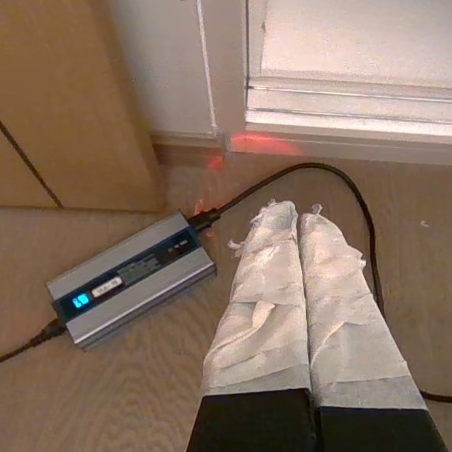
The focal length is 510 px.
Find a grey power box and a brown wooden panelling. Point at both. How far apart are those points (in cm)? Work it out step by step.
Grey power box: pixel (155, 263), depth ≈ 71.5 cm
Brown wooden panelling: pixel (14, 9), depth ≈ 43.5 cm
Offset in the image plane ≈ 24.1 cm
Depth offset = 71.5 - 43.5 = 28.0 cm
Distance = √(offset in the image plane² + depth offset²) = √(24.1² + 28.0²) = 36.9 cm
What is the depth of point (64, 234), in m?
0.794
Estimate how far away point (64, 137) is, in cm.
60.8
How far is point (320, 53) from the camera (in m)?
0.830
